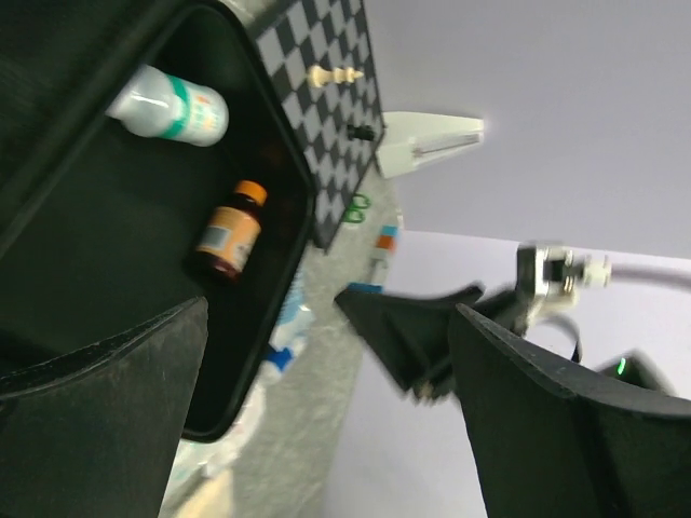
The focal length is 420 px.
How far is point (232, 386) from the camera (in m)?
0.359
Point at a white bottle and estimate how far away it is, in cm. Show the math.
Pixel: (159, 105)
Edge pixels: (160, 137), (181, 79)
Span in pixels = √((181 − 160)² + (137 − 79)²) = 62 px
Physical span ≈ 4.3 cm
Distance from the camera = focal length × physical span / span in pixels = 420 × 4.3 / 62 = 29.1 cm
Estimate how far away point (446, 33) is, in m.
0.664
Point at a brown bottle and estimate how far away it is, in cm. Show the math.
Pixel: (231, 232)
Edge pixels: (213, 215), (256, 237)
Span in pixels = √((256 − 213)² + (237 − 215)²) = 48 px
Physical span ≈ 4.2 cm
Distance from the camera = focal length × physical span / span in pixels = 420 × 4.2 / 48 = 36.8 cm
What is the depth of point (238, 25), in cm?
28.1
